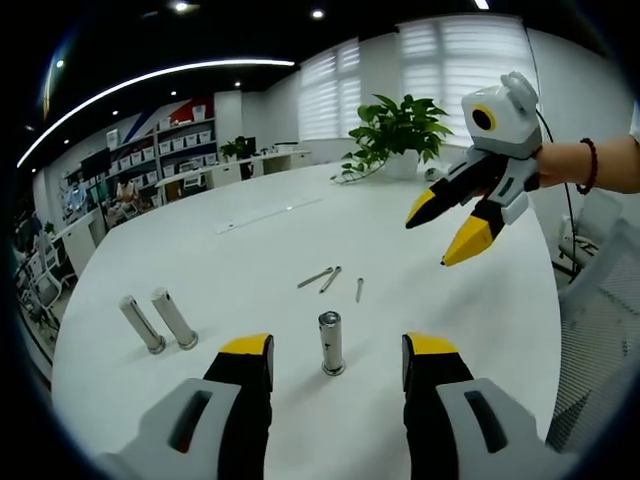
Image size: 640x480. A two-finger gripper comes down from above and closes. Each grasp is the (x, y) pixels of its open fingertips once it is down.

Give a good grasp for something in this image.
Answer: [[305, 375], [352, 318]]

